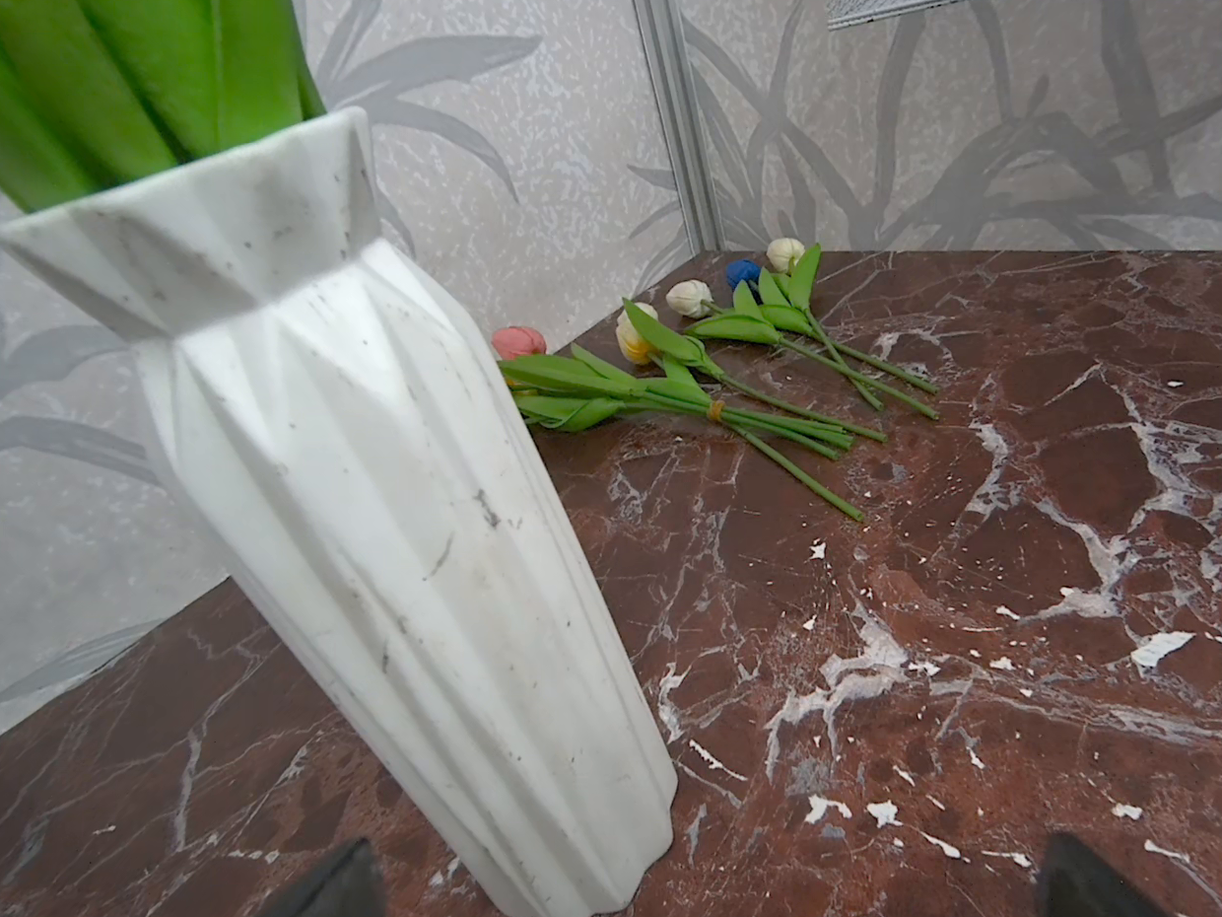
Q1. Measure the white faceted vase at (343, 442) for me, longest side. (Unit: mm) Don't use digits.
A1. Two hundred thirty-six millimetres

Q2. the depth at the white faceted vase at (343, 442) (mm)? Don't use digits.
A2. One hundred forty-four millimetres

